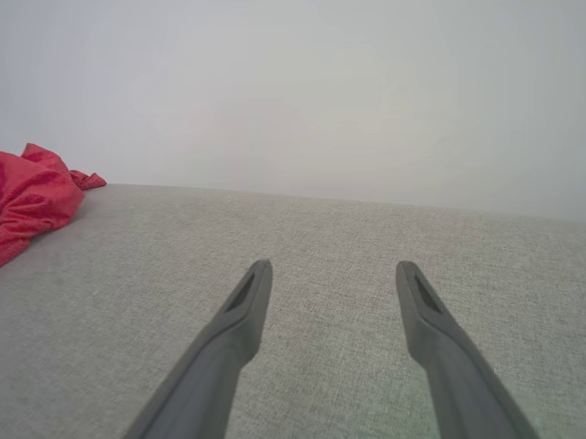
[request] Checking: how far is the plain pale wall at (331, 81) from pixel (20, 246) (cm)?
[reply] 39.1
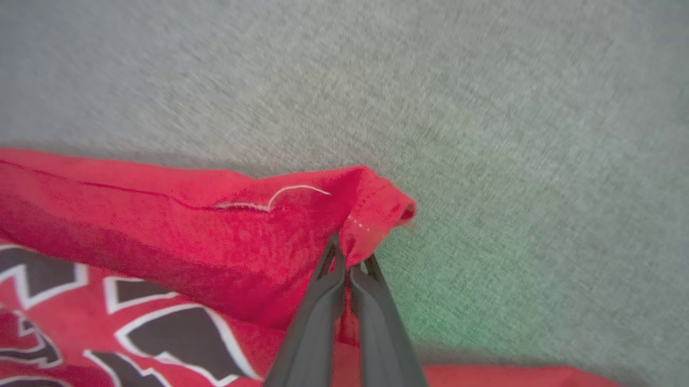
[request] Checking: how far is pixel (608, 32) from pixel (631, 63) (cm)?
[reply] 1.6
